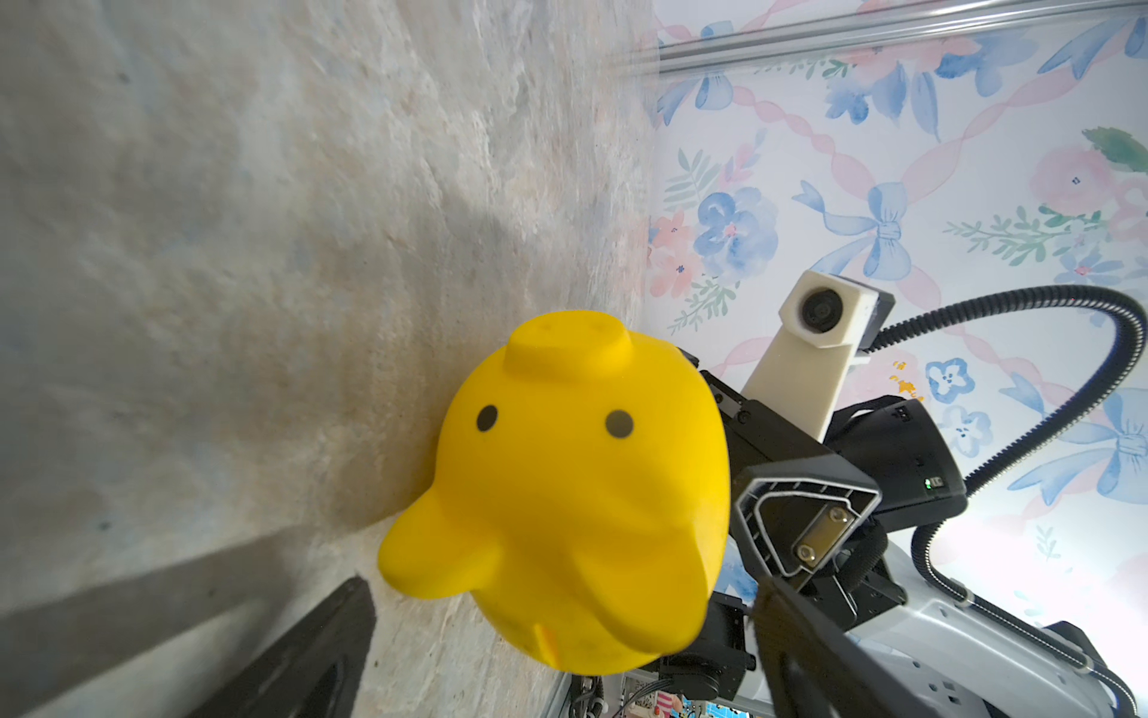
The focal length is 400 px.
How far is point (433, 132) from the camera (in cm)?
13.1
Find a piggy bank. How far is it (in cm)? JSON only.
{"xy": [568, 517], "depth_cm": 9.2}
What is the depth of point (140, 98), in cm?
6.3
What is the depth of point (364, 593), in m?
0.091
